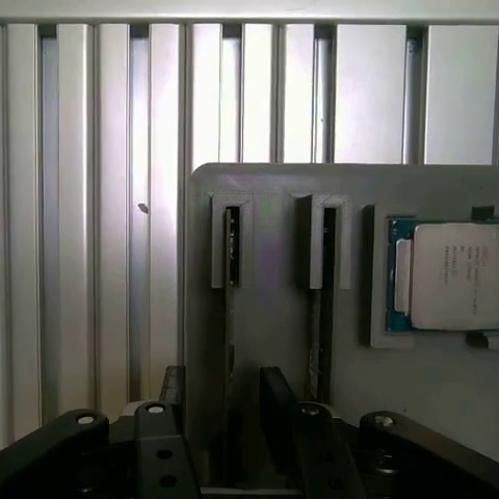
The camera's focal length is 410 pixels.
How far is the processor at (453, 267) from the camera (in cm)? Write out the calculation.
Real span ~ 4.3 cm
Opposite edges: (453, 330), (454, 221)
Span in the image = sqrt((454 - 453)**2 + (330 - 221)**2) = 109 px
Distance from the camera = focal length * real span / span in the image = 410 * 4.3 / 109 = 16.2 cm
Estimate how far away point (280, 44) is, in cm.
17.5
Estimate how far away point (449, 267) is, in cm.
15.9
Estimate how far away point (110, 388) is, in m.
0.184
